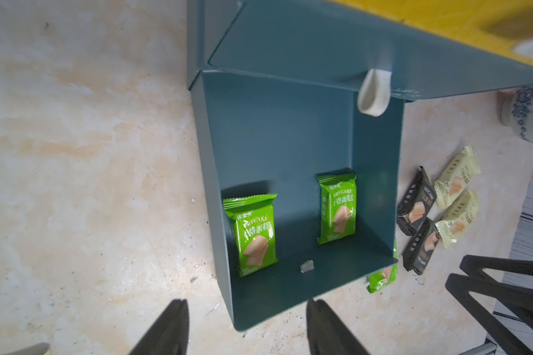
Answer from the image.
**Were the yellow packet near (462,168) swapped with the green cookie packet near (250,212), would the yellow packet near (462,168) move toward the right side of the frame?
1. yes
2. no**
2.

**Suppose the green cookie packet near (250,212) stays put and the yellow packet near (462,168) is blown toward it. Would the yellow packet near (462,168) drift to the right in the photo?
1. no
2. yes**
1.

